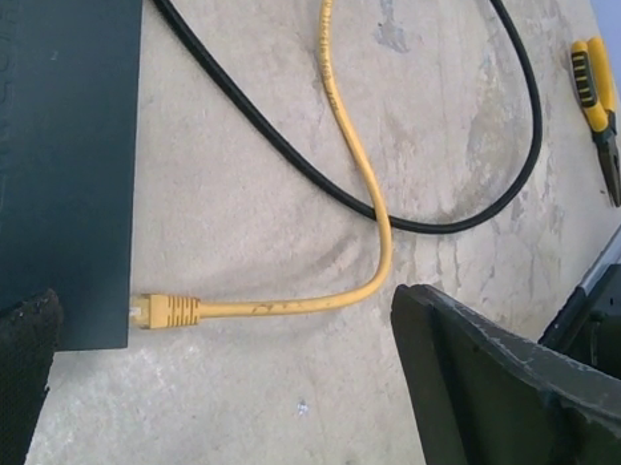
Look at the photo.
Prompt: Please estimate how far the yellow plug near [157, 311] lies ahead of the gripper tips along its pointing axis. (Unit: millimeters)
Response: around 30 mm

Prompt: What left-right shift would put the TCP in line with the yellow plug near [157, 311]? (Unit: millimeters)
Response: 33 mm to the left

